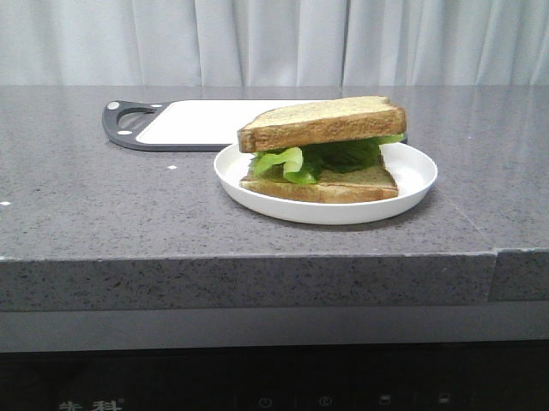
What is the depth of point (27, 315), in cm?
29.6
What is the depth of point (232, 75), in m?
0.836
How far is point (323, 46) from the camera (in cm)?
81.5
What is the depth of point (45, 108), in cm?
85.5
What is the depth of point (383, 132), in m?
0.281
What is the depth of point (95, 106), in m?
0.867
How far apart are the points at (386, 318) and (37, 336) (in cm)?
25.2
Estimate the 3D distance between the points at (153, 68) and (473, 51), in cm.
64.5
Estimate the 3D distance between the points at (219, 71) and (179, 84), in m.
0.084
